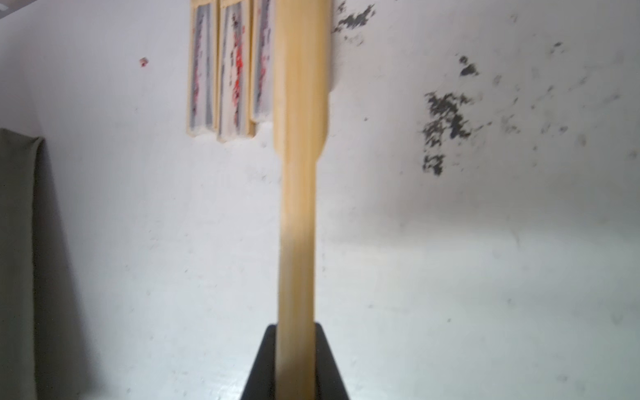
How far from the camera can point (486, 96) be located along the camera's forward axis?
0.17m

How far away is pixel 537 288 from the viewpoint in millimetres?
156

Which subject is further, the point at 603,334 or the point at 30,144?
the point at 30,144

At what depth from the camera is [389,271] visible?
0.18m

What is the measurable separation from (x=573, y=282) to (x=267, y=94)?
20.1cm

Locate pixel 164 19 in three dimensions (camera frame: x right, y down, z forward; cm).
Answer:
(-15.0, -16.3, 24.2)

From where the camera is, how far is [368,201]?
0.18 metres

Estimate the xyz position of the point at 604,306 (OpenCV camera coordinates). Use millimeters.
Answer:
(134, 47, 149)

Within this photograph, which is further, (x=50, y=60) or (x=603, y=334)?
(x=50, y=60)

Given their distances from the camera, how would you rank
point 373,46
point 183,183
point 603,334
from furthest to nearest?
point 183,183 → point 373,46 → point 603,334

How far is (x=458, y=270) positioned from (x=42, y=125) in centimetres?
44.3

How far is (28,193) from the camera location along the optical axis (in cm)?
25.8

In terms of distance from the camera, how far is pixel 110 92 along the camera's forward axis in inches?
10.21

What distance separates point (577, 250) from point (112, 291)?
33.8 cm

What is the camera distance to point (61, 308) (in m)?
0.26

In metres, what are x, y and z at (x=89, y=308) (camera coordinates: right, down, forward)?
(-0.222, 0.097, 0.251)

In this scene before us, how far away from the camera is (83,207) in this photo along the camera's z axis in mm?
262

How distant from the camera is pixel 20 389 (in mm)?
206

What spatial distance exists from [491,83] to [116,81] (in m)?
0.32

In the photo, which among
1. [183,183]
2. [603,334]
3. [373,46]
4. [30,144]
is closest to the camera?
[603,334]

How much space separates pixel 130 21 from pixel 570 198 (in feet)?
1.25

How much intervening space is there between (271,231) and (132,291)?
0.15m
